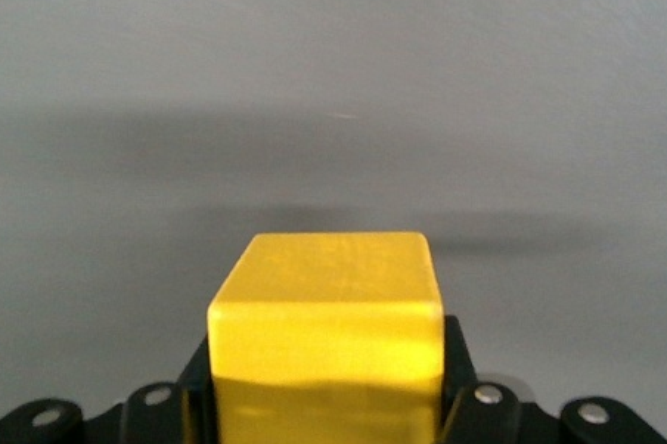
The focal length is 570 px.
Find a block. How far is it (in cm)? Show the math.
Location: (326, 319)
Edge pixels: (213, 368), (441, 368)
Size in the image = 441 - 213 = 228 px
Physical size ≈ 5.0 cm
Distance from the camera = focal length · physical size / size in the image = 570 · 5.0 / 228 = 12.5 cm
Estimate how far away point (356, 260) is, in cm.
14.5
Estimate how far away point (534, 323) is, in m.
0.246
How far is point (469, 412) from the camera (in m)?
0.110
